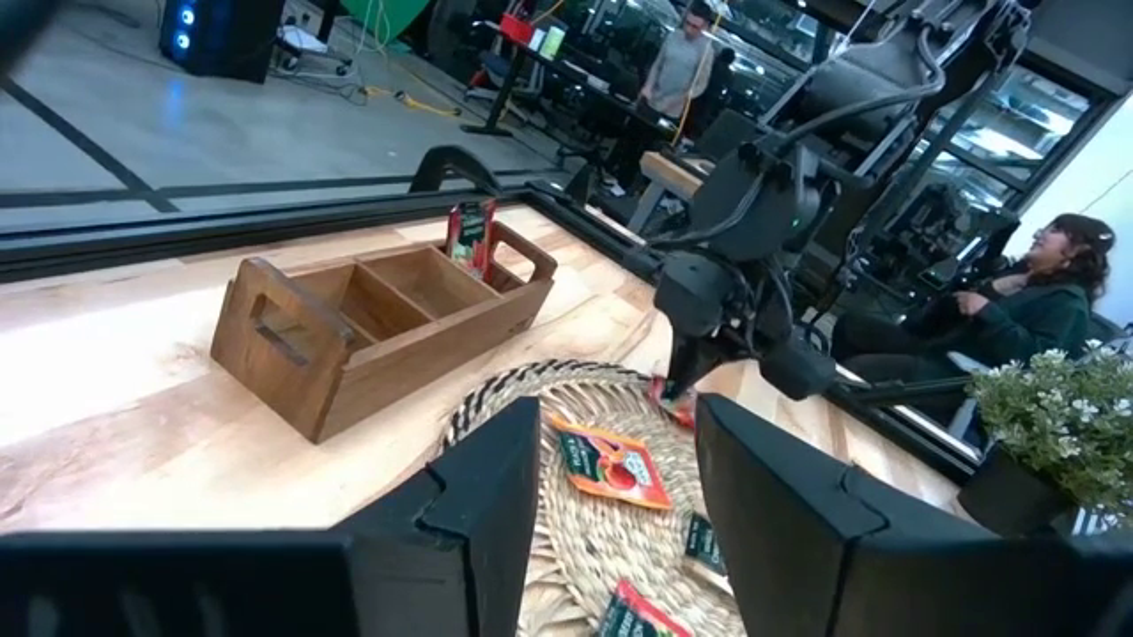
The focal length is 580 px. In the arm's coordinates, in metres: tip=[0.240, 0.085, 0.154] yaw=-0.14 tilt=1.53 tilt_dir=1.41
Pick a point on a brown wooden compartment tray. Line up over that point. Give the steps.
Brown wooden compartment tray: pixel (340, 335)
Spot straight below the gripper: below the picture
Gap right in the picture ≈ -0.080 m
Gap up in the picture ≈ 0.141 m
Picture right, in the arm's axes = (cos(yaw), sin(yaw)) = (cos(-0.14), sin(-0.14)) = (0.990, -0.140)
Picture up, in the arm's axes = (-sin(yaw), cos(yaw)) = (0.140, 0.990)
Move = gap right * picture right + gap up * picture up = -0.080 * (0.990, -0.140) + 0.141 * (0.140, 0.990) = (-0.059, 0.151) m
Goal = tip + move = (0.240, 0.085) + (-0.059, 0.151) = (0.181, 0.236) m
Distance to move = sqrt((-0.059)^2 + 0.151^2) = 0.162 m
Already lined up (within 0.02 m)? 0.162 >= 0.02, so no
